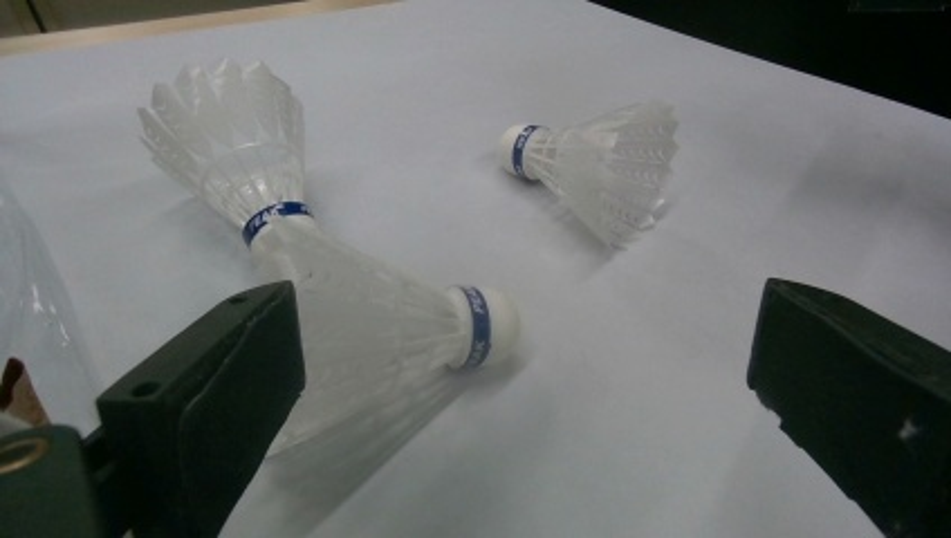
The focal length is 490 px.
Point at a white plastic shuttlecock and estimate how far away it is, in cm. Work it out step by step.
Position in the image: (599, 162)
Opposite edges: (585, 123), (606, 242)
Size in pixels = sqrt((606 - 585)^2 + (242 - 123)^2) = 121 px
Physical size ≈ 5.1 cm
Distance from the camera = focal length * physical size / size in pixels = 490 * 5.1 / 121 = 20.7 cm
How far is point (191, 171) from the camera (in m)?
0.17
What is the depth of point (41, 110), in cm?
24.7
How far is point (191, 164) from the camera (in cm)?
17.0
